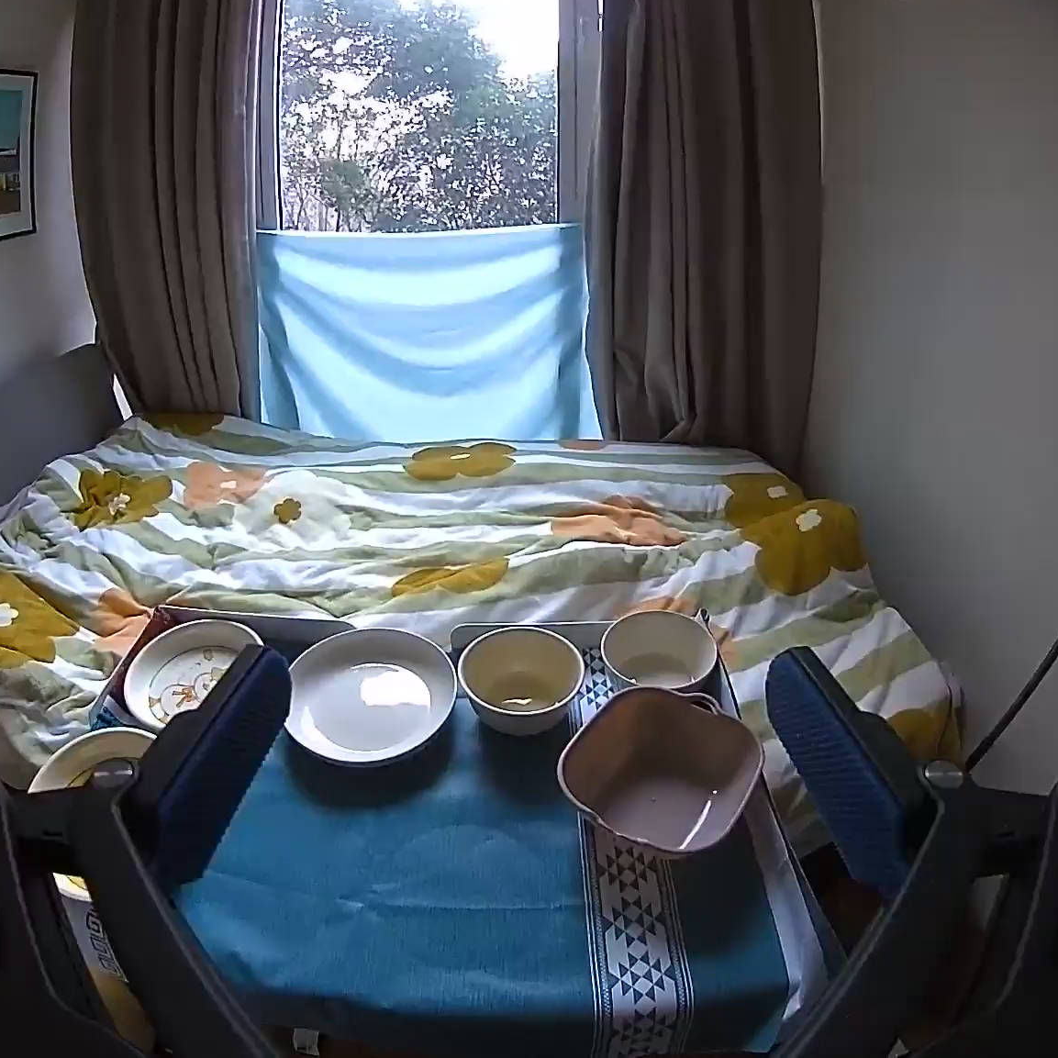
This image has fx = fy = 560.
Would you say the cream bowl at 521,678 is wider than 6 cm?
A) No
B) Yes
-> B)
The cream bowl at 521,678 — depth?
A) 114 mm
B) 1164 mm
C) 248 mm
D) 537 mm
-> D)
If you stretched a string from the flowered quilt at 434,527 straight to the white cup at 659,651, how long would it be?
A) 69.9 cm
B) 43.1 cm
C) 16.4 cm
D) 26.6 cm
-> A)
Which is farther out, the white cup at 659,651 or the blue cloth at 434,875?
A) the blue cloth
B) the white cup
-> B)
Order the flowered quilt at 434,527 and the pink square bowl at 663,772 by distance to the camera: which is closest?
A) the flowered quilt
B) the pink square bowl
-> B)
